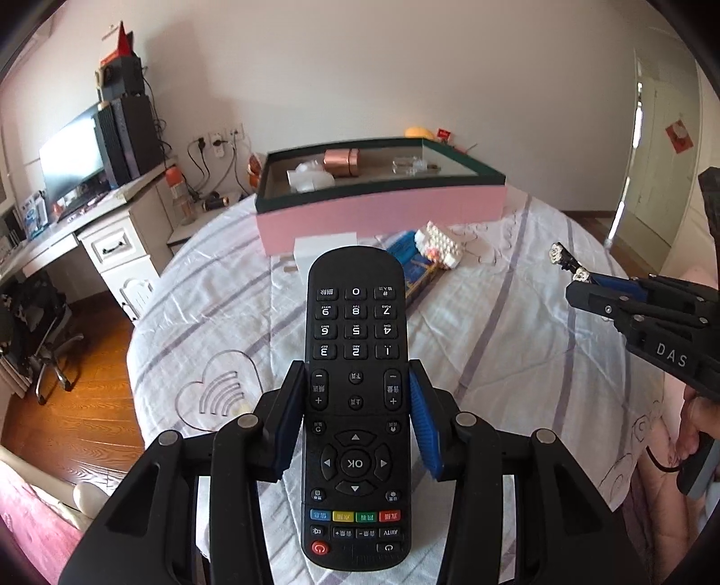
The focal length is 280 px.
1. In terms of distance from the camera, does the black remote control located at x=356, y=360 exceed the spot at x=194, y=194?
nope
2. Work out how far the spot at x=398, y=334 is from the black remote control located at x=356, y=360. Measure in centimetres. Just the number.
2.1
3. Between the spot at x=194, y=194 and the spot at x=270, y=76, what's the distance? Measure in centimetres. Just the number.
68.0
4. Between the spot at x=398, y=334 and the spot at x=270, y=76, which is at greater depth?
spot at x=270, y=76
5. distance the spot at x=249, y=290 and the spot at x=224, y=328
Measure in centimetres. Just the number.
4.5
